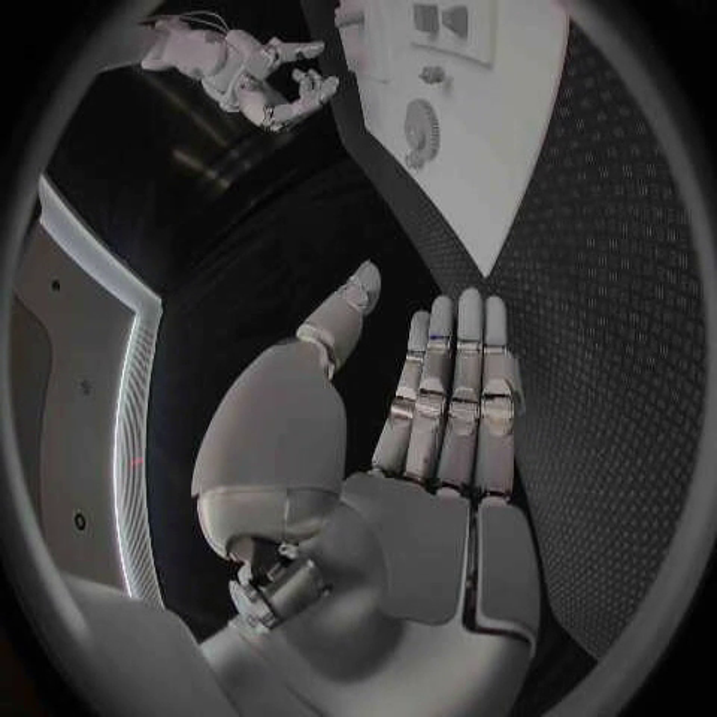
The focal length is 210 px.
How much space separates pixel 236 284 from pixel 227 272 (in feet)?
0.65

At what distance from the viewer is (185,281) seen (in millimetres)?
1341

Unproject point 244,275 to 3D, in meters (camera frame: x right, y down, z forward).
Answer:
(-0.750, -0.430, 1.141)

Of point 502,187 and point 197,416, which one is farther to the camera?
point 197,416

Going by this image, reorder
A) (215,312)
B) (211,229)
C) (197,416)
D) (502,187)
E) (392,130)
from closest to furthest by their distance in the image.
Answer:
(502,187), (392,130), (197,416), (215,312), (211,229)

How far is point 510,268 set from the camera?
16.5cm

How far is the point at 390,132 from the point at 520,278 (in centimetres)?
27.7

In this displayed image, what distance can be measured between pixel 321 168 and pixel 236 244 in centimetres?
85.5

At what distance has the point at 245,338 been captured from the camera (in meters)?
0.96

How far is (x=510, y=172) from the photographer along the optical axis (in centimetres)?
11.2

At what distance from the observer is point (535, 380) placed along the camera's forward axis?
174 millimetres

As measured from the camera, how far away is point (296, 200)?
131.5 centimetres

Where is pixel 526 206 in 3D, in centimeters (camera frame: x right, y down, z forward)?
(13.4, -10.0, 11.6)

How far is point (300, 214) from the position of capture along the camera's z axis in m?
1.23

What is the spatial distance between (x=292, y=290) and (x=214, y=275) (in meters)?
0.82

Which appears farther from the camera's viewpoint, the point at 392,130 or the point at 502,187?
the point at 392,130

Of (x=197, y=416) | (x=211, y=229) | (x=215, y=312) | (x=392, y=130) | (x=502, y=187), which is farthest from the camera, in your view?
(x=211, y=229)

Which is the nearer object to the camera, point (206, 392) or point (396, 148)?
point (396, 148)

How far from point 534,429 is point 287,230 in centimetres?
143.0

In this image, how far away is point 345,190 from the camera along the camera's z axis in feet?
4.02

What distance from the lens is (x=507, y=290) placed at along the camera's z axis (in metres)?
0.18

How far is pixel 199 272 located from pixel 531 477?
2.09 m

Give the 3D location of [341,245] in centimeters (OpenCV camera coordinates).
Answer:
(-10.9, -49.1, 103.5)
